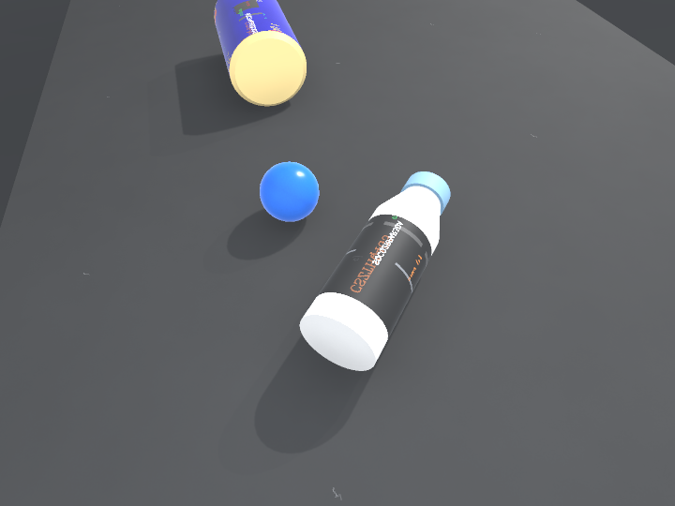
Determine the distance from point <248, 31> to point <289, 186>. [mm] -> 166 millimeters
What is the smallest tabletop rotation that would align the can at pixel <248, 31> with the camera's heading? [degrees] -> 14 deg
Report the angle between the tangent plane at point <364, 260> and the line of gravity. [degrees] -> 80 deg
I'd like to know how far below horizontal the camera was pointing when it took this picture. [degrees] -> 48 deg
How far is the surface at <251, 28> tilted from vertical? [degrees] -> 77 deg
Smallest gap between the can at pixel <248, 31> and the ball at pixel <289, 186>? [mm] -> 119 millimeters
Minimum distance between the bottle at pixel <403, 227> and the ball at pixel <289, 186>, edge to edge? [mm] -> 42 millimeters
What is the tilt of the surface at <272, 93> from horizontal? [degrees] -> 90 deg
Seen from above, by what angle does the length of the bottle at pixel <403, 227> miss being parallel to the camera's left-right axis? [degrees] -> 62 deg
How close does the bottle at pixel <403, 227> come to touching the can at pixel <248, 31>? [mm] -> 160 millimeters
